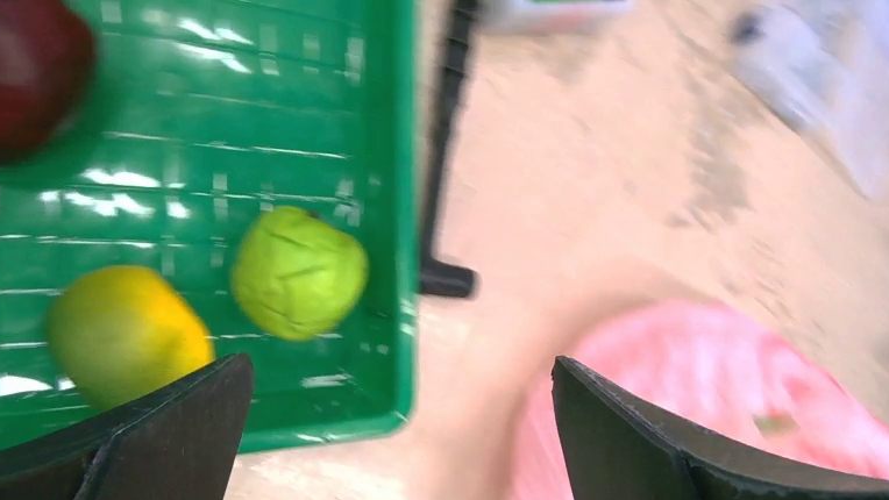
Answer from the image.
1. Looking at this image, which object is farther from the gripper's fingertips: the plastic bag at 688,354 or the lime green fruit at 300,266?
plastic bag
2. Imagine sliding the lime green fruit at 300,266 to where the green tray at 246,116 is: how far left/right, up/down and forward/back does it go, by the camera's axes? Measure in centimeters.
left by 4.0, up by 8.7, forward by 3.5
